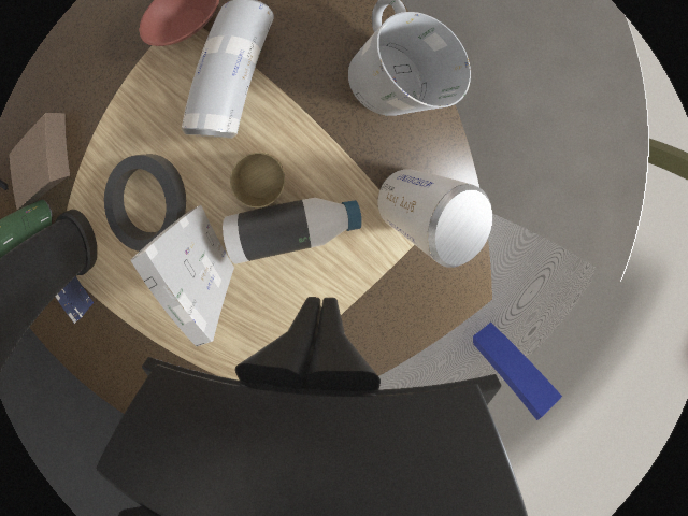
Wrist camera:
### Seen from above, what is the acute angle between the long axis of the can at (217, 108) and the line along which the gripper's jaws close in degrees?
Roughly 76 degrees

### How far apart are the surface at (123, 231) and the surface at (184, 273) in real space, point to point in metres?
Roughly 0.131 m

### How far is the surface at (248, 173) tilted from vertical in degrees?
Roughly 90 degrees

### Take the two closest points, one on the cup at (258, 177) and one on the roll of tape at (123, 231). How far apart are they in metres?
Roughly 0.062 m

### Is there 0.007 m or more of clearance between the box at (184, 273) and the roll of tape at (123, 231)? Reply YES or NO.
NO

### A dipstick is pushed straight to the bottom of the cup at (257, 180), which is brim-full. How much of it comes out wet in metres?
Roughly 0.039 m

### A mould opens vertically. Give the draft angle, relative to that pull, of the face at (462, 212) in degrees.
Roughly 90 degrees

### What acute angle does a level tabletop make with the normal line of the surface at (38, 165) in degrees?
Roughly 90 degrees

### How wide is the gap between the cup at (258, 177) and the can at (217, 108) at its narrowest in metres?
Roughly 0.023 m

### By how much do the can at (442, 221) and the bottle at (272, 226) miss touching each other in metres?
Roughly 0.031 m

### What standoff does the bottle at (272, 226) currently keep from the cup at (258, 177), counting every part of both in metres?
Roughly 0.005 m

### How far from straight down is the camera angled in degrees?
Roughly 30 degrees

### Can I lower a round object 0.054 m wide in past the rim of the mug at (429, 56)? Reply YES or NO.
YES

